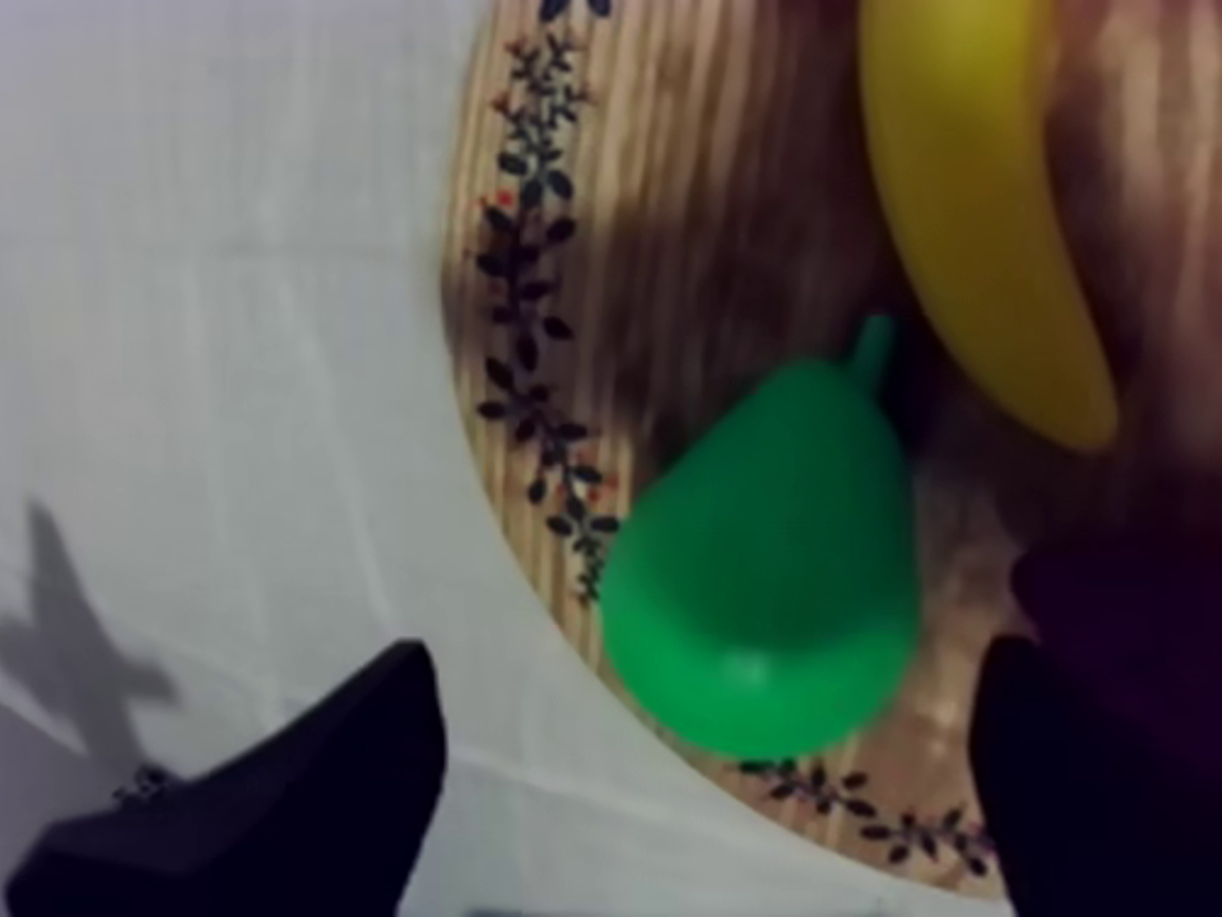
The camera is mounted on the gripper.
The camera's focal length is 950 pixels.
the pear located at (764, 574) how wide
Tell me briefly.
About 6.3 centimeters across.

